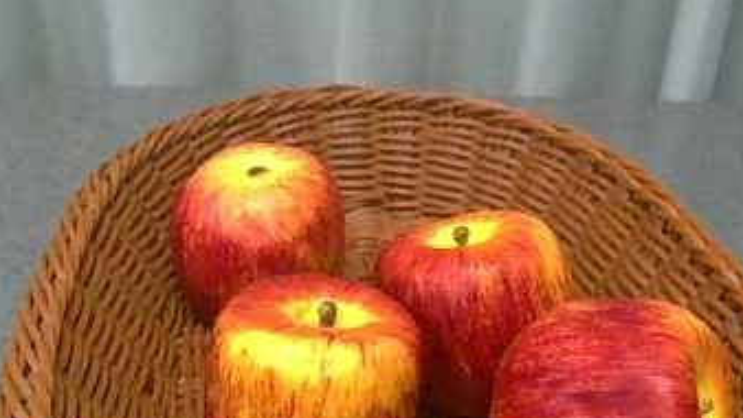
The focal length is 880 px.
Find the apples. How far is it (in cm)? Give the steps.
Pixel: (313, 394)
Edges: (208, 385), (418, 407)
Span in pixels = √((418 - 208)² + (407 - 385)²) = 211 px
Actual span ≈ 6.2 cm
Depth = focal length × actual span / span in pixels = 880 × 6.2 / 211 = 25.9 cm
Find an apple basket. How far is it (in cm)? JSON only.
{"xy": [412, 108], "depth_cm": 44.7}
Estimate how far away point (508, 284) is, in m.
0.282
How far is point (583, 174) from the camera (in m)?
0.395
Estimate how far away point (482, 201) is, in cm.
43.6
